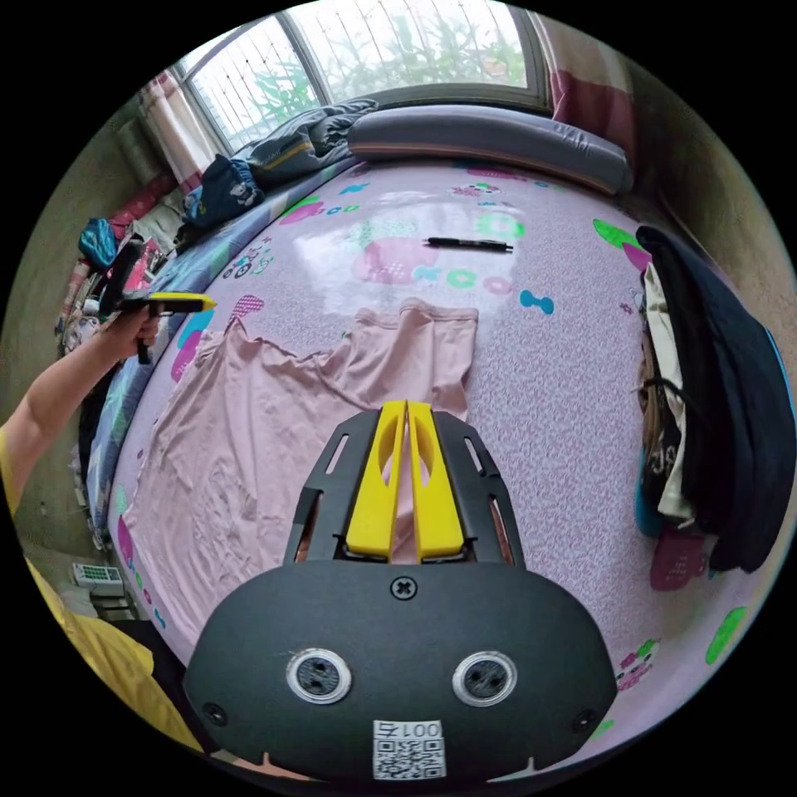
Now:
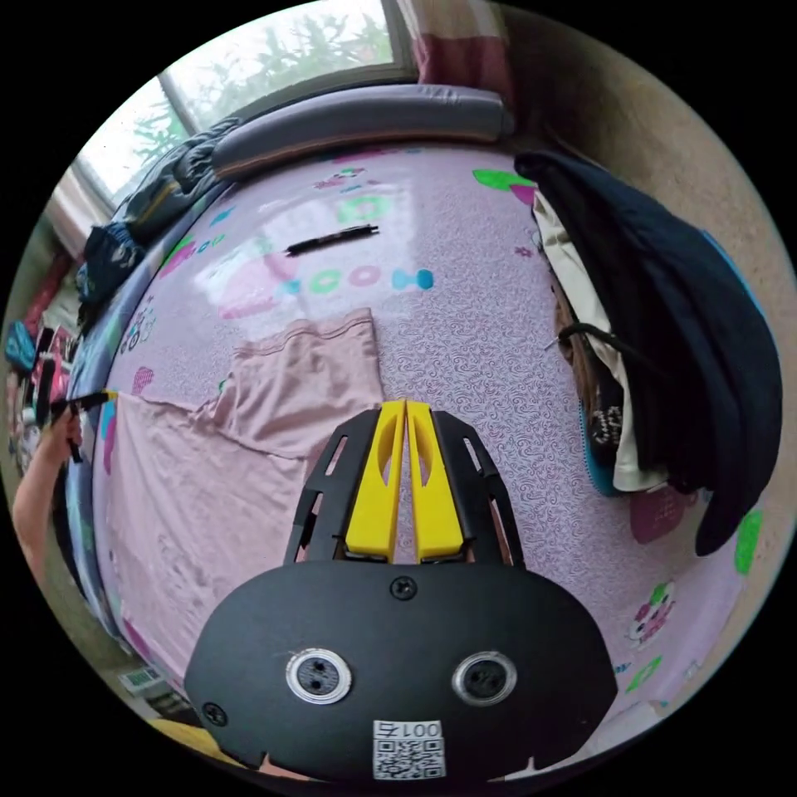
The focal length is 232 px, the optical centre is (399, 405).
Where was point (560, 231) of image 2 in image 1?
[662, 301]
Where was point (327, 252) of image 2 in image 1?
[461, 254]
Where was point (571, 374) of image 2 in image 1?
[642, 420]
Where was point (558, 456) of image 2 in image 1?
[616, 483]
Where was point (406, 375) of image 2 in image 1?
[519, 378]
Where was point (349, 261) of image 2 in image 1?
[482, 268]
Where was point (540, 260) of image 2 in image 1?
[638, 319]
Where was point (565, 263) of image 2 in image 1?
[660, 328]
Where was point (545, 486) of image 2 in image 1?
[601, 504]
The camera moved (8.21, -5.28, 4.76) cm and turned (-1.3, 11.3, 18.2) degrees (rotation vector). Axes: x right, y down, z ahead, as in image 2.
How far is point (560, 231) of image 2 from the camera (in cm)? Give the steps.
Same point in image 1: (662, 301)
Lens distortion: too large to triangulate
Estimated depth ≈ 20.0 cm
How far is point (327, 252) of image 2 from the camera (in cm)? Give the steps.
Same point in image 1: (461, 254)
Lens distortion: too large to triangulate
Estimated depth ≈ 37.6 cm
